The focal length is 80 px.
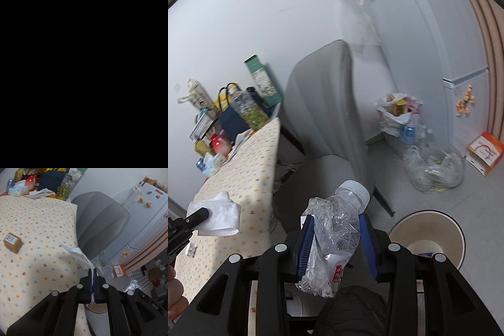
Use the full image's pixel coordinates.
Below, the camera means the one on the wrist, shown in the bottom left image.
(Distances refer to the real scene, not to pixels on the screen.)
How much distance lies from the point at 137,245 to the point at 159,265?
2067mm

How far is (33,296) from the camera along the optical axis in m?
0.114

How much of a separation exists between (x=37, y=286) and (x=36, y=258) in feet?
0.224

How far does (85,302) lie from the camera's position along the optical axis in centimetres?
6.6

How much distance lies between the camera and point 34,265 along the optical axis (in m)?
0.154

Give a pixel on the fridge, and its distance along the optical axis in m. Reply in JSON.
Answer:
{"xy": [149, 213], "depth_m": 0.557}

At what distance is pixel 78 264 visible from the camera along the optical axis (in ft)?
0.716

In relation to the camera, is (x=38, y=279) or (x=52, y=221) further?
(x=52, y=221)

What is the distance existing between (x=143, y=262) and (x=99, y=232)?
1011mm

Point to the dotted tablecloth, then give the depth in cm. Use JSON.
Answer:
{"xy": [26, 219], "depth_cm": 20.9}

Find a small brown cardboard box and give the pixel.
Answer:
[12, 242]

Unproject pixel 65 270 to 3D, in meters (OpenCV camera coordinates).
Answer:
(-0.045, 0.045, 0.182)

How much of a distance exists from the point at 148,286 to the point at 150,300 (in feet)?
7.704

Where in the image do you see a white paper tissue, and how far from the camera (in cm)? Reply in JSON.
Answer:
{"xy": [78, 256], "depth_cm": 14.2}

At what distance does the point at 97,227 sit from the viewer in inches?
21.17

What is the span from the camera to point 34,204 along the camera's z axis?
0.278 metres

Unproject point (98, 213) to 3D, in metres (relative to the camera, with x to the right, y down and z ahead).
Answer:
(0.105, -0.288, 0.537)

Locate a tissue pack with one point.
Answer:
(18,191)

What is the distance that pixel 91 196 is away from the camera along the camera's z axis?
0.521 metres

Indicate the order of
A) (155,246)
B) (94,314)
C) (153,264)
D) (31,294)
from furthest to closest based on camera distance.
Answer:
(153,264) > (155,246) > (94,314) > (31,294)

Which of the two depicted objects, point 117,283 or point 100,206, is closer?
point 100,206

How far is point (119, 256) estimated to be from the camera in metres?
0.975
